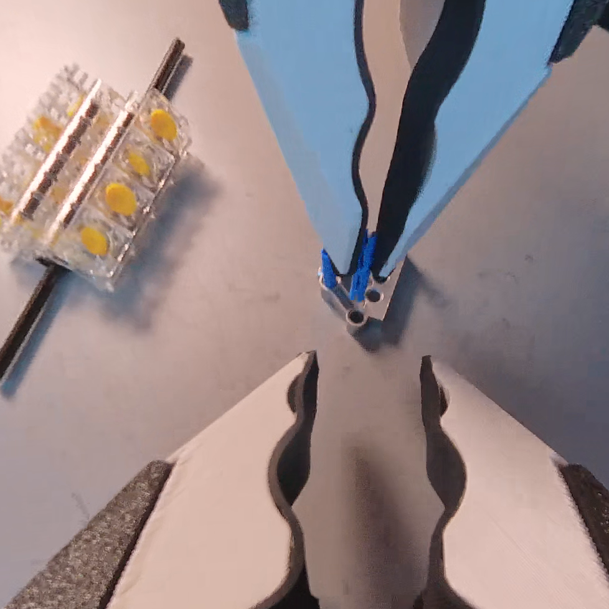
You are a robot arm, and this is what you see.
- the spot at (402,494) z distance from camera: 15.4cm
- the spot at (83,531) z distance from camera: 8.0cm
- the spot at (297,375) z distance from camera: 12.2cm
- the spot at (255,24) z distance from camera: 10.2cm
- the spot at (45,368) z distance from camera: 18.2cm
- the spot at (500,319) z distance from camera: 18.1cm
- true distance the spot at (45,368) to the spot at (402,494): 12.7cm
